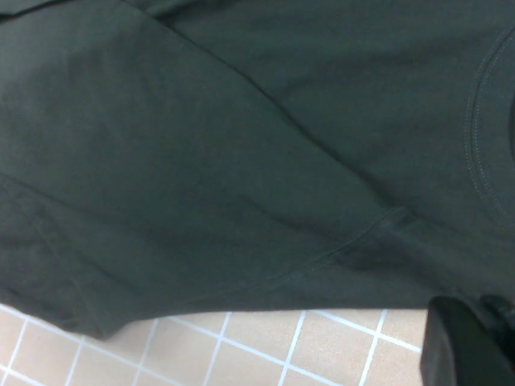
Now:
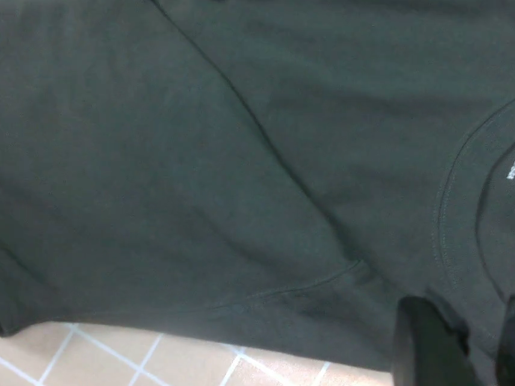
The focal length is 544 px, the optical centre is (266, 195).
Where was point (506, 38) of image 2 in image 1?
out of view
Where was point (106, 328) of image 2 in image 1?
[187, 317]
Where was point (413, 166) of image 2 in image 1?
[434, 108]
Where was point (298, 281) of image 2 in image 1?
[347, 240]
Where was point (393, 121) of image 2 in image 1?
[406, 72]
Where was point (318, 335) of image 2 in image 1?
[376, 286]
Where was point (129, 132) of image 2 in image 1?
[171, 142]
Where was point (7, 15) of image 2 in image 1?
[58, 71]
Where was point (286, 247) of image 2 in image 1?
[329, 211]
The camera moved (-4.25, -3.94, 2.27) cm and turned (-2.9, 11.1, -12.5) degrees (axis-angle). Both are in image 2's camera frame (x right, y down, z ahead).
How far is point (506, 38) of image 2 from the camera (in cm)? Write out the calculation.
In image 1: out of view, so can't triangulate
Estimated depth ≈ 35.9 cm
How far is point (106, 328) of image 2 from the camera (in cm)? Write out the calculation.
In image 1: (187, 317)
Lens distortion: small
With the camera's turn undone = (187, 317) rotated by (2.9, -11.1, 12.5) degrees = (54, 262)
Parallax in y = 262 - 328 = -66 px
Pixels from centre = 262 - 195 = 67 px
Depth = (focal length * move down - pixels from centre * move ahead) / parallax = (544 * (-3.94) - 67 * 2.27) / (-66) = (-2143.36 - 152.09) / (-66) = -2295.45 / (-66) = 34.8 cm
